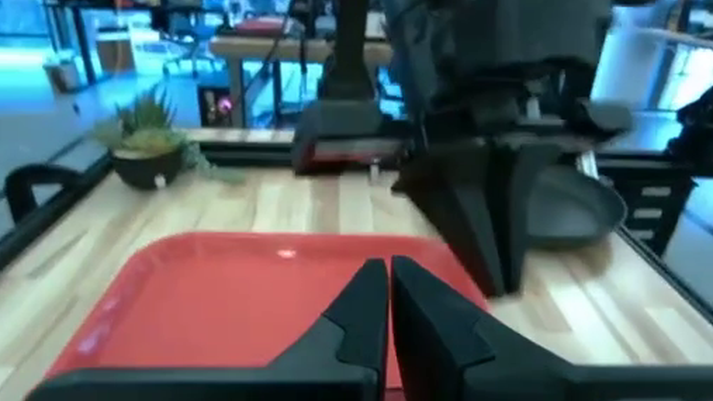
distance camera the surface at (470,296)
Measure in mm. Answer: 437 millimeters
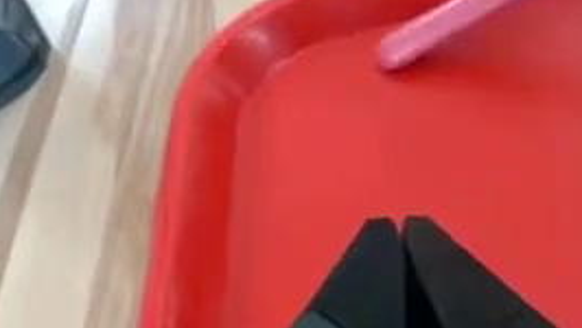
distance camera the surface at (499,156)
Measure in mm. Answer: 253 millimeters
